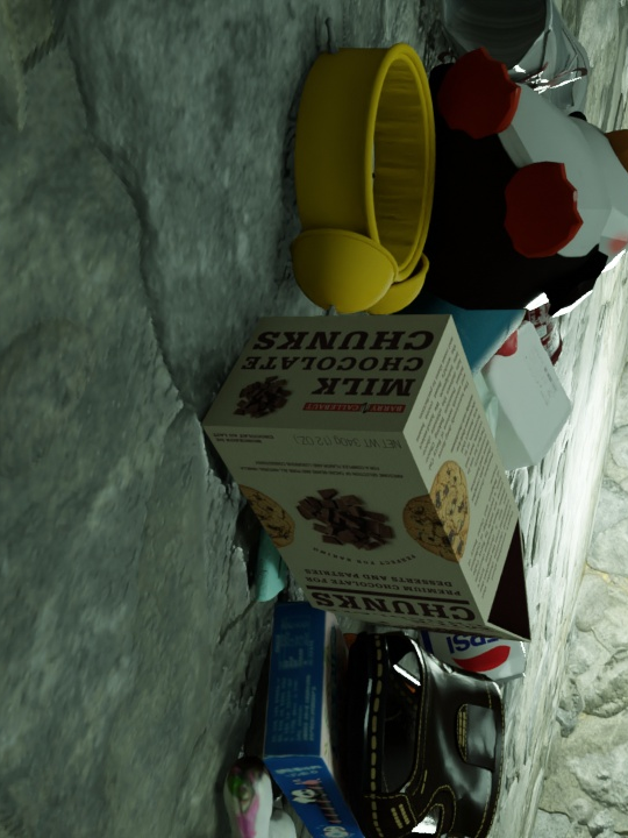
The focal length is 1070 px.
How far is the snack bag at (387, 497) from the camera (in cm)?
52.5
